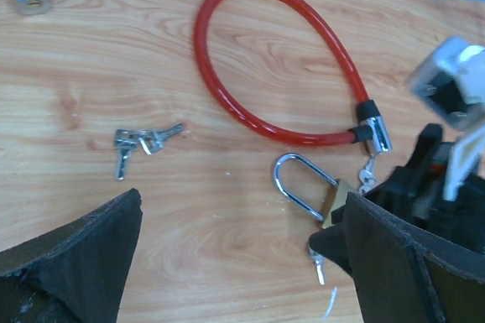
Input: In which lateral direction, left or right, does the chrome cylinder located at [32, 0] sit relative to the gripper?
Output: left
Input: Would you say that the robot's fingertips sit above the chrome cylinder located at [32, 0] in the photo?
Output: no
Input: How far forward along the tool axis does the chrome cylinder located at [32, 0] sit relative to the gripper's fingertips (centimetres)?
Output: 18.0
